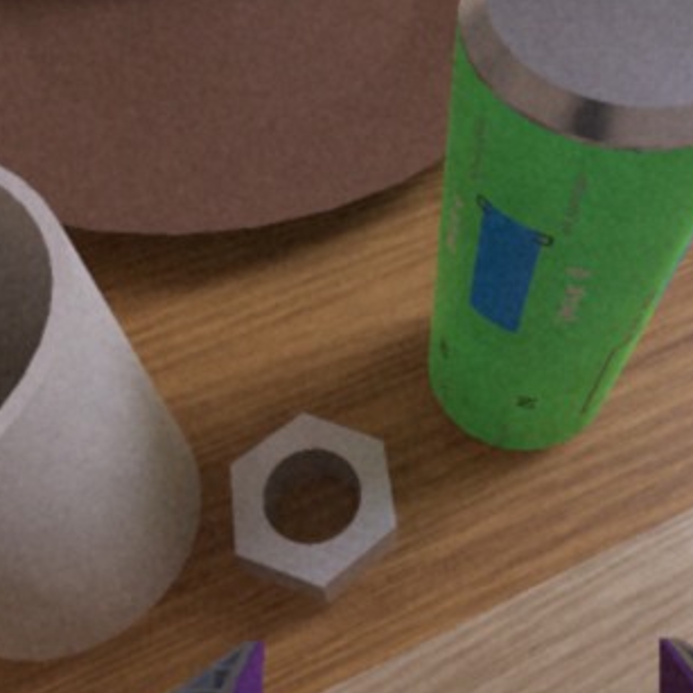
Input: Which sits further from the lens, the can at pixel (x=583, y=161) or the nut at pixel (x=290, y=466)?
Output: The nut
Input: depth from camera for the plate at pixel (x=199, y=68)
Roughly is fine. Say it as you would aloud.
Output: Twelve inches
Input: Depth of the spot at (x=215, y=50) from the viewer? Roughly is fine. Say it as you would aloud.
Output: Twelve inches
Input: What depth does the camera see the spot at (x=407, y=443) at? Roughly is fine. Say it as you would aloud.
Output: Nine inches
Input: For my depth test, please say which of the spot at (x=357, y=332) and the spot at (x=147, y=590) is the farther object.
Output: The spot at (x=357, y=332)
